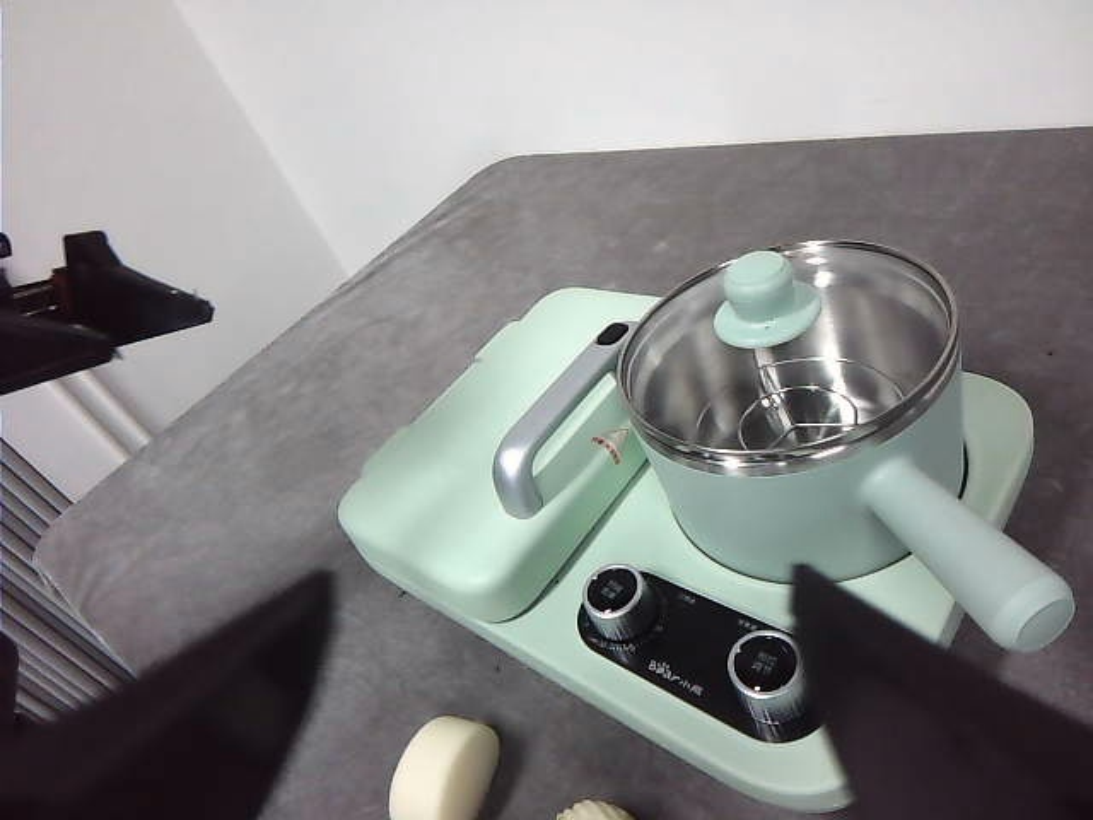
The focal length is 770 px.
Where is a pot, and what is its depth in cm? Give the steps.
Location: (791, 380)
Endpoints: (772, 579), (862, 243)
Apparent span = √((862 − 772)² + (579 − 243)²) = 348 px
Real span ≈ 17.4 cm
Depth = focal length × real span / apparent span = 770 × 17.4 / 348 = 38.5 cm
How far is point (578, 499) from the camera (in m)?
0.43
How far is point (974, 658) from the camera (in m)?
0.37
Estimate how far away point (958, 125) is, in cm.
71.5
